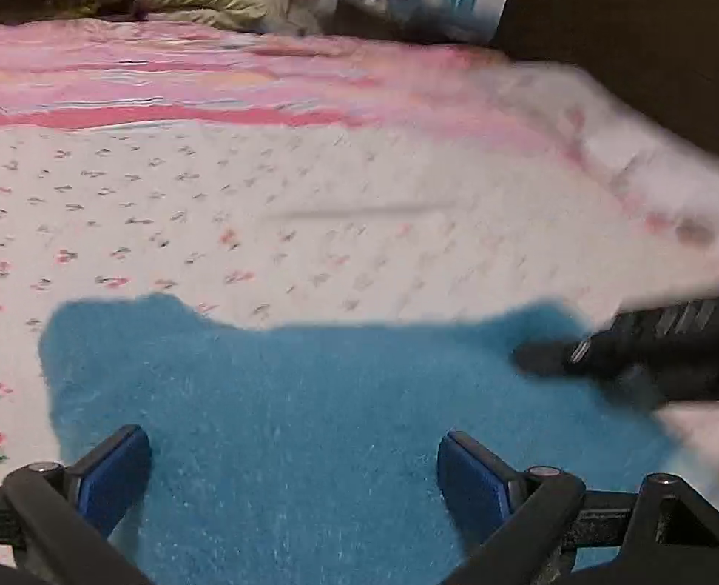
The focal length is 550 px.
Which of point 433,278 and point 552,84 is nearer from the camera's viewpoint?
point 433,278

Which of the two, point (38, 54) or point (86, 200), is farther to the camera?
point (38, 54)

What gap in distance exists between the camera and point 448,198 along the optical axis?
1.796ft

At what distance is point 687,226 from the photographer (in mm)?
725

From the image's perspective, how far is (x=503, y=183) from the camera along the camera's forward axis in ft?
2.112

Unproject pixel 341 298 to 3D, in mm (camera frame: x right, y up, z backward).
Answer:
(-12, -4, -355)

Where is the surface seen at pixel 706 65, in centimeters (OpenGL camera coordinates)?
(77.0, 49.2, -95.4)

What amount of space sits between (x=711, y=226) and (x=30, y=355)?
0.867m

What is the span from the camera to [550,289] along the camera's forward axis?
0.444m

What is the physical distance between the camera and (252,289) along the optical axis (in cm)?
33.8

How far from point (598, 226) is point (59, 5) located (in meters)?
1.484

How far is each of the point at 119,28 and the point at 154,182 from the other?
2.312 ft

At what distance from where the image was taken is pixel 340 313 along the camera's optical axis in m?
0.342

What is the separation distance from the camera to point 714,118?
3.145ft

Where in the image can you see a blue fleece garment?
(328,412)

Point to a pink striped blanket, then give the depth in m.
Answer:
[143,86], 0.610 m

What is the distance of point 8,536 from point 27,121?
1.701 feet

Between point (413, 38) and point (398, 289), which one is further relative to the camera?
point (413, 38)

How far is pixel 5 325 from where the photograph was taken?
0.820ft
